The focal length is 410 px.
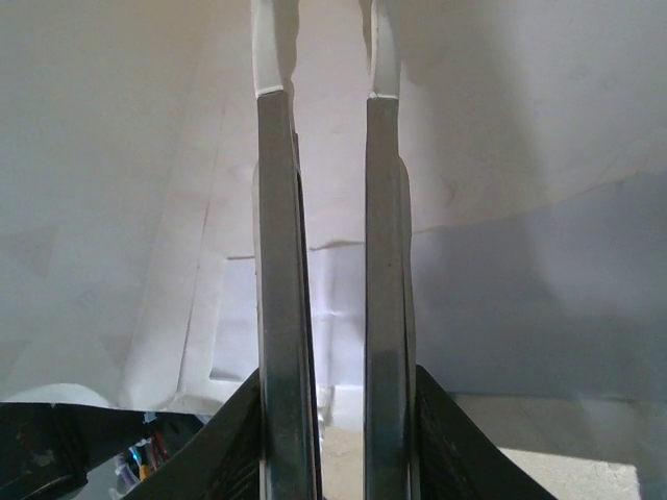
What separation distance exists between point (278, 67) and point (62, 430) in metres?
0.33

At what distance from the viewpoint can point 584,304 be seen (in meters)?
0.17

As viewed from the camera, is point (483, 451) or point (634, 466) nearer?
point (483, 451)

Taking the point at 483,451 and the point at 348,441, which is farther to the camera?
the point at 348,441

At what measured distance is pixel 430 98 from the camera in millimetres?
190

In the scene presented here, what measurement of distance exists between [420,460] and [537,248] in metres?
0.13

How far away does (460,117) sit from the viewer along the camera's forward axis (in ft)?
0.61

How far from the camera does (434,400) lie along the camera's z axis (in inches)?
2.89

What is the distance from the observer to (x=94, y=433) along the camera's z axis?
321mm

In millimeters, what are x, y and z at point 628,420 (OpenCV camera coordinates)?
(122, 71, 167)

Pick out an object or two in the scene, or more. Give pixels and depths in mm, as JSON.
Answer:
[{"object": "creased white paper bag", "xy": [542, 135], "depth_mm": 168}]

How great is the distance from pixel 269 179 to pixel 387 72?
0.04m

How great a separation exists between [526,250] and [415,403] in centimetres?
12.4

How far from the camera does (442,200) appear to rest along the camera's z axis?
0.641 feet

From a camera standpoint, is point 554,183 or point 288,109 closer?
point 288,109

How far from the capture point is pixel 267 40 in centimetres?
9.4

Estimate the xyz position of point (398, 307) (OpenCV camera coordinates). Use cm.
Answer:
(1.2, 1.2, 7.8)

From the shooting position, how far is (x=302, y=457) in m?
0.07
